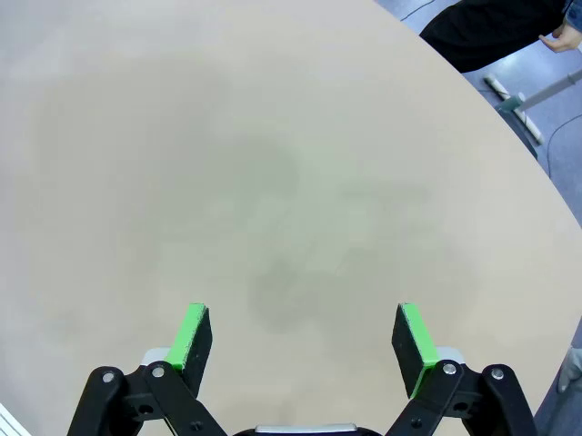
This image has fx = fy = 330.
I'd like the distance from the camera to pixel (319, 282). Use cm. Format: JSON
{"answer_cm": 26.6}
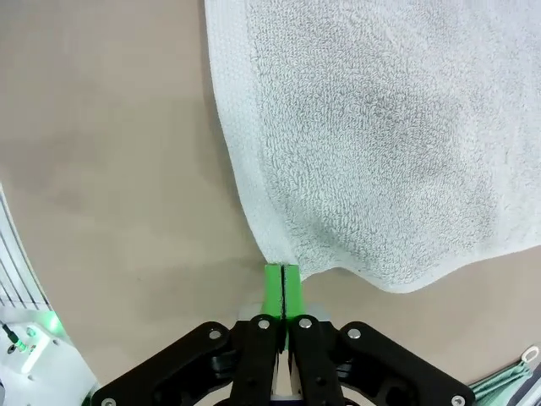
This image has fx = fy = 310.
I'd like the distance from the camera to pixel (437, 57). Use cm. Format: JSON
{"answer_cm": 12.4}
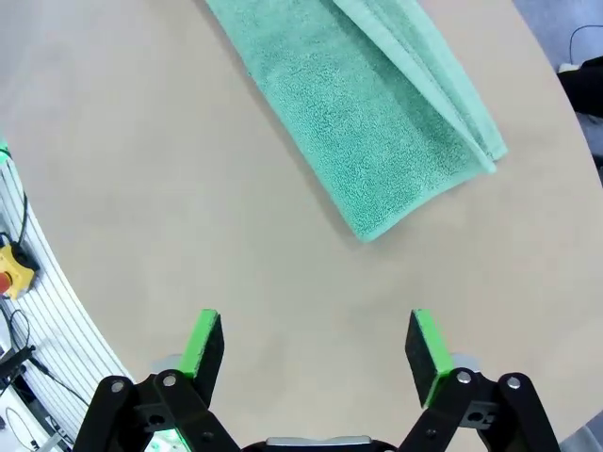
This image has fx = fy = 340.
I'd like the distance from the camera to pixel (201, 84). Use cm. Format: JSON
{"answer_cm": 29.3}
